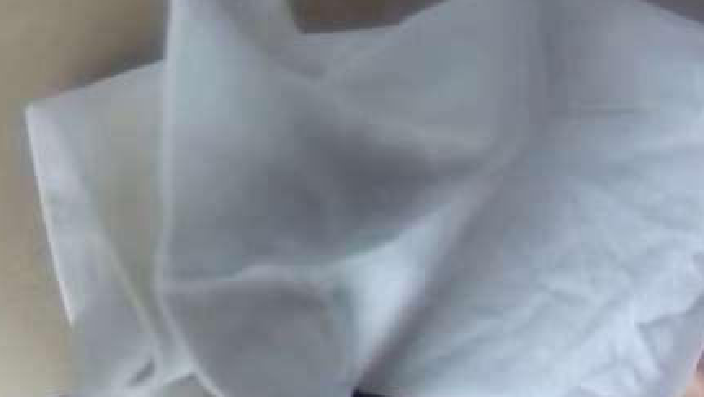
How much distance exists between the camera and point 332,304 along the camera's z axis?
0.353 feet

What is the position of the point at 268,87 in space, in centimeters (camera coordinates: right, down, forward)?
(-1.5, -2.1, 10.5)

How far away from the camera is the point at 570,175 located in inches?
5.55

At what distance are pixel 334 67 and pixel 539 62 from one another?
0.058 meters

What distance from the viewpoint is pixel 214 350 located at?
93 mm

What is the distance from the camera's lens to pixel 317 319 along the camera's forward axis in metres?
0.106

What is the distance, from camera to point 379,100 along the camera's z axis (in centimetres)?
11.6

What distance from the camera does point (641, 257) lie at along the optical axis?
0.507ft

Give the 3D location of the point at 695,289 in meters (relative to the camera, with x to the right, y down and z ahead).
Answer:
(0.122, 0.027, 0.169)

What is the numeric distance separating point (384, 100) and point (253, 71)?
0.028 metres

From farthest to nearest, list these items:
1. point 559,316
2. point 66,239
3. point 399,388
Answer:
1. point 559,316
2. point 399,388
3. point 66,239

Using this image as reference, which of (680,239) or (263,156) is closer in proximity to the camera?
(263,156)

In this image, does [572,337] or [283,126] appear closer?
[283,126]

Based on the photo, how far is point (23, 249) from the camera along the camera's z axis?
0.094m

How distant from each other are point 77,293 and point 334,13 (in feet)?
0.267

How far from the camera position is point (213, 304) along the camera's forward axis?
9.6 centimetres

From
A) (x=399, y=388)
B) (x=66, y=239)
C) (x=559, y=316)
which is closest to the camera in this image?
(x=66, y=239)

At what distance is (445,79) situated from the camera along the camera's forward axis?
0.123 metres

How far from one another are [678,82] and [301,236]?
0.147 m

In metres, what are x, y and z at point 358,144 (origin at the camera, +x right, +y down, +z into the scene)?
(0.001, -0.011, 0.113)

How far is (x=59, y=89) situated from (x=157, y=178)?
0.091 feet

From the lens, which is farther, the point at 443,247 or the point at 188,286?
the point at 443,247

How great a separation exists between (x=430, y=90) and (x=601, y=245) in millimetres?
68
